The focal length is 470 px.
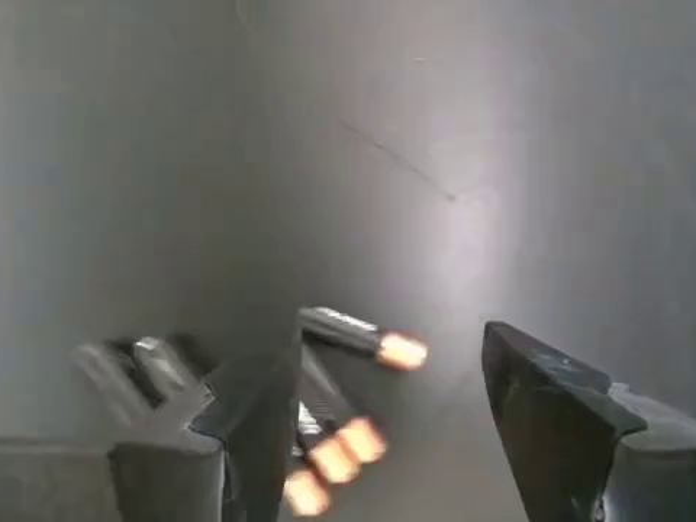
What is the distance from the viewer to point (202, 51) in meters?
0.178

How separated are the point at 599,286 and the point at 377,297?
0.082 metres

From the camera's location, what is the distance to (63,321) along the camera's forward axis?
0.535ft

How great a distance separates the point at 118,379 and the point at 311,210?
87 millimetres

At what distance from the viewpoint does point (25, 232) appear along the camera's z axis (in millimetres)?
167

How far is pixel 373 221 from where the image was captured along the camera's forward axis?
6.79 inches

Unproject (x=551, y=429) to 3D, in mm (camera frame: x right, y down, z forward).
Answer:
(33, 27, 76)

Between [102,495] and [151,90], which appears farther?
[151,90]

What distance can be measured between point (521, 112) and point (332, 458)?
0.143 meters

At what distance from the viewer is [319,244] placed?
0.559ft

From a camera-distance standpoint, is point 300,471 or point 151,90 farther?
point 151,90

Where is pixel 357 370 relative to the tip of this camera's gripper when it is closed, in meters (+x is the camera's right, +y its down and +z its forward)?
(-0.007, 0.019, 0.056)

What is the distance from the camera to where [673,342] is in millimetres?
172

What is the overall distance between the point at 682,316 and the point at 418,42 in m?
0.143

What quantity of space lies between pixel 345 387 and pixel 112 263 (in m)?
0.094

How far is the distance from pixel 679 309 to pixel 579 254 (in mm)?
42

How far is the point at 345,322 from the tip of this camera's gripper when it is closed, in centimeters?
5.9

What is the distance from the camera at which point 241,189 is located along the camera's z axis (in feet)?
0.564

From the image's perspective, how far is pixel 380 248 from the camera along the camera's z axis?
171 millimetres

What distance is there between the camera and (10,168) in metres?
0.169

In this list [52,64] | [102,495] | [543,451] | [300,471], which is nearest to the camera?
[102,495]

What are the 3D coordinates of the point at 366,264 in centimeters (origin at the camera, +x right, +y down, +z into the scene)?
(0.7, 0.1, 17.0)

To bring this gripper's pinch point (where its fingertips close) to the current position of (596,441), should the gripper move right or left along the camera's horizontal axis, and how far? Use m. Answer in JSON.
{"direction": "right", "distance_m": 0.024}

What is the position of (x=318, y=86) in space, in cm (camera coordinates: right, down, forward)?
(-1.1, -6.6, 17.8)

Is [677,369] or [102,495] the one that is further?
[677,369]

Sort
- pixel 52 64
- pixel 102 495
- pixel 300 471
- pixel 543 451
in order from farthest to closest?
pixel 52 64 → pixel 300 471 → pixel 543 451 → pixel 102 495

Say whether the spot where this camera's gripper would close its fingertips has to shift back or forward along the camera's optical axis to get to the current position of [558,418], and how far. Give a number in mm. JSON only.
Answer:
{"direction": "back", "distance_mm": 35}
